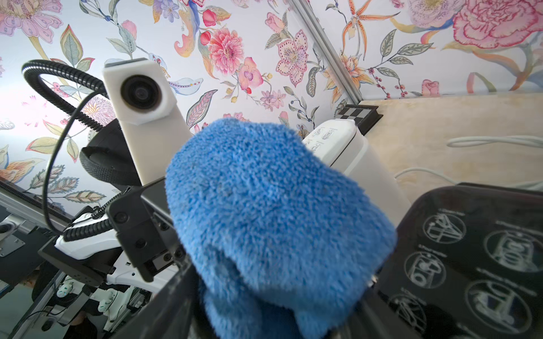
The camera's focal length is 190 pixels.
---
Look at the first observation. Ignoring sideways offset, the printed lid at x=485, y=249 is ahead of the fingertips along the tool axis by 0.020m.
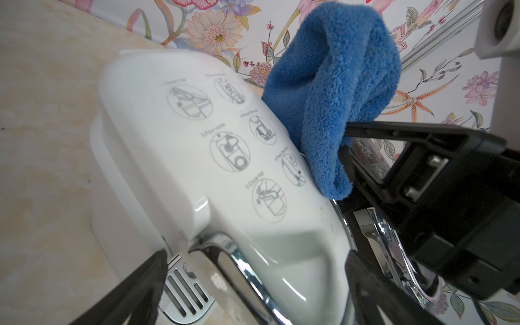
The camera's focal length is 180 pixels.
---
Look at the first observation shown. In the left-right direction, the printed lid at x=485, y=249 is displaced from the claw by 0.133m right.
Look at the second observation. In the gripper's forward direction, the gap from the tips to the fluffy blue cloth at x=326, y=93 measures 0.047m.
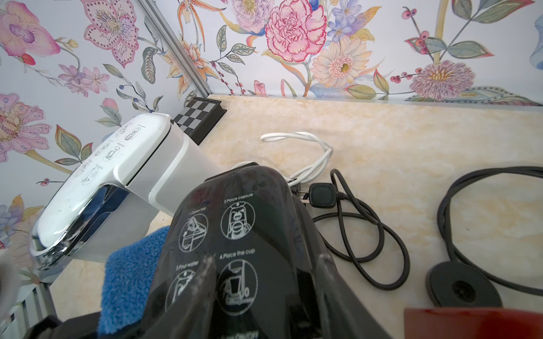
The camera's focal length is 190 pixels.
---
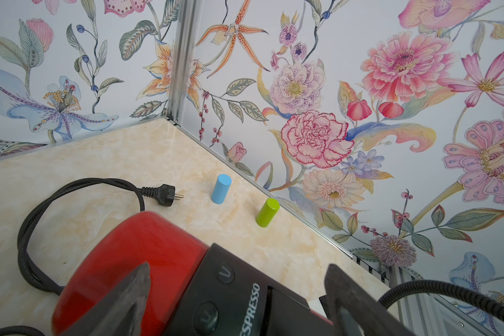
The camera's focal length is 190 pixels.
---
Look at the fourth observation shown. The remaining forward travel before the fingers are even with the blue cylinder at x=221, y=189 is 0.267m.
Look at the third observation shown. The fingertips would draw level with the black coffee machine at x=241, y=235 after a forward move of 0.013m.
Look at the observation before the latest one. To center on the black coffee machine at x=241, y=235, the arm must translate left.
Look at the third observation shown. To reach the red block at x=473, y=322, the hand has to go right.
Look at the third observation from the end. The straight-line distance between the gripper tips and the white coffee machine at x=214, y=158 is 0.055m.
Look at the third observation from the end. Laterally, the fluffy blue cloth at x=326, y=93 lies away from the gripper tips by 0.040m right.
